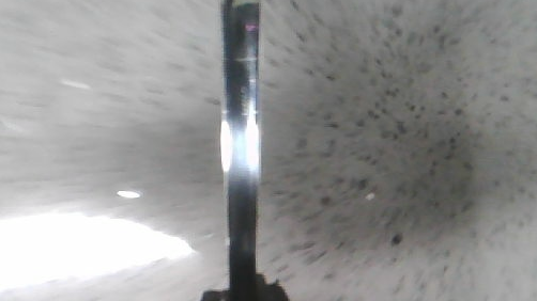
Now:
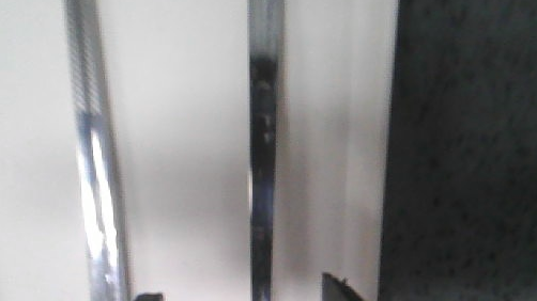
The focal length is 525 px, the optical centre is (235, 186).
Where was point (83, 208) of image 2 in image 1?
out of view
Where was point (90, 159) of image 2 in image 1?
out of view
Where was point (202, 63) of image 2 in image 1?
out of view
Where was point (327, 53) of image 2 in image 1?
out of view
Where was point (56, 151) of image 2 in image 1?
out of view
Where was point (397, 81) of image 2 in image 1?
out of view
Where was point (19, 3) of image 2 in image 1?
out of view
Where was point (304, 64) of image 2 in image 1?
out of view
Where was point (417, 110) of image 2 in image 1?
out of view
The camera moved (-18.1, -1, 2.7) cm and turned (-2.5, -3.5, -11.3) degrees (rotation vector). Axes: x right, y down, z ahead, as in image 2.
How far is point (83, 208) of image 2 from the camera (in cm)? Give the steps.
Same point in image 1: out of view, so can't triangulate
Estimated depth ~ 16.4 cm
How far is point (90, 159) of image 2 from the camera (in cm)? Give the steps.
Same point in image 1: out of view, so can't triangulate
Estimated depth ~ 16.0 cm
